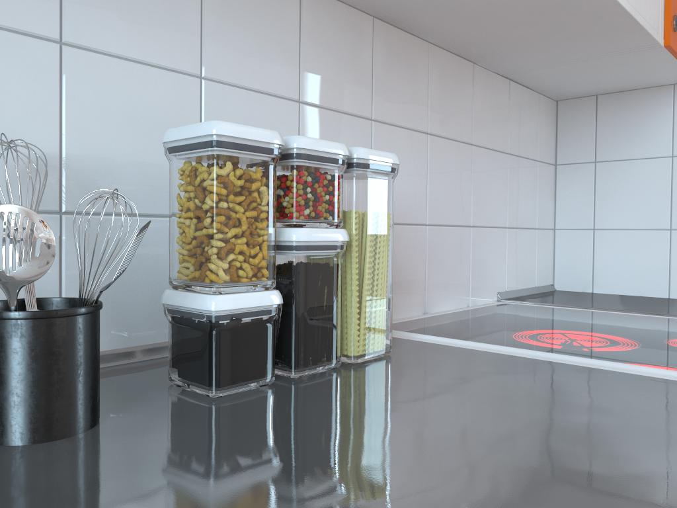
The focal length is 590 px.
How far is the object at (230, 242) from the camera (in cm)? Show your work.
Opposite edges: (223, 121), (221, 396)
Actual size ≈ 31.8 cm
Size in the image = √((223 − 221)² + (396 − 121)²) = 275 px
Distance from the camera = focal length × actual size ÷ size in the image = 590 × 31.8 ÷ 275 = 68.2 cm
